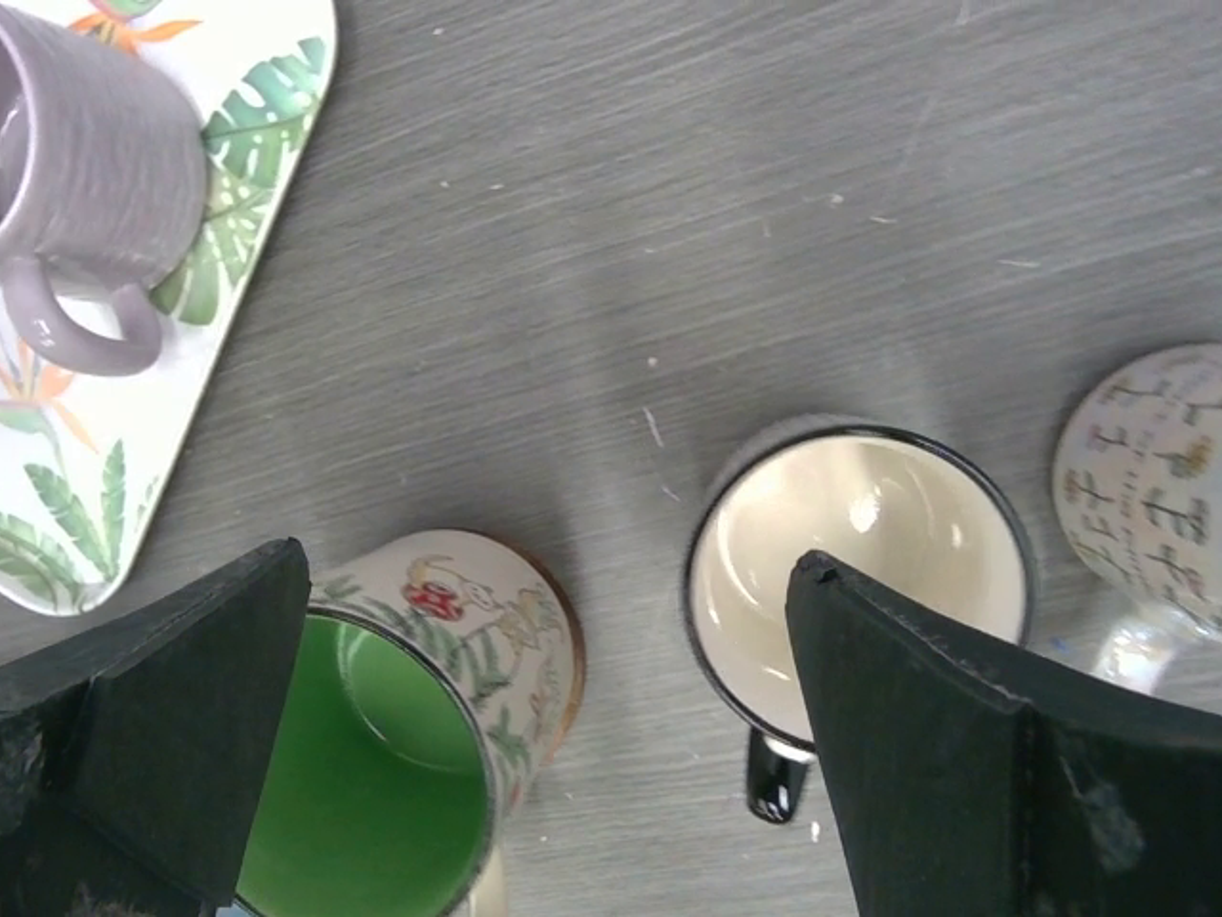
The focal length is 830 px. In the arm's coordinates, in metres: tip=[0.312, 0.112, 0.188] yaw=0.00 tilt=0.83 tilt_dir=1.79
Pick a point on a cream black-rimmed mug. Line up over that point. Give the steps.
Cream black-rimmed mug: pixel (841, 486)
Going straight down, the gripper lands at: (656, 484)
Offset right in the picture ≈ 0.062 m
Offset up in the picture ≈ 0.007 m
Picture right, in the arm's axes = (cos(yaw), sin(yaw)) = (cos(0.00), sin(0.00)) = (1.000, 0.000)
Picture up, in the arm's axes = (-sin(yaw), cos(yaw)) = (0.000, 1.000)
Move = offset right × picture right + offset up × picture up = 0.062 × (1.000, 0.000) + 0.007 × (0.000, 1.000) = (0.062, 0.007) m
Goal = tip + move = (0.312, 0.112) + (0.062, 0.007) = (0.374, 0.119) m
Distance to move = √(0.062² + 0.007²) = 0.062 m
Lined up before the move (within 0.02 m)? 0.062 ≥ 0.02, so no
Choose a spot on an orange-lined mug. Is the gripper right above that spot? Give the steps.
Orange-lined mug: pixel (1219, 447)
Going straight down, the gripper lands at: (656, 484)
Offset right in the picture ≈ 0.140 m
Offset up in the picture ≈ 0.020 m
Picture right, in the arm's axes = (cos(yaw), sin(yaw)) = (cos(0.00), sin(0.00)) = (1.000, 0.000)
Picture up, in the arm's axes = (-sin(yaw), cos(yaw)) = (0.000, 1.000)
Move = offset right × picture right + offset up × picture up = 0.140 × (1.000, 0.000) + 0.020 × (0.000, 1.000) = (0.140, 0.020) m
Goal = tip + move = (0.312, 0.112) + (0.140, 0.020) = (0.452, 0.132) m
Distance to move = √(0.140² + 0.020²) = 0.141 m
Lined up (within 0.02 m)? 0.141 ≥ 0.02, so no
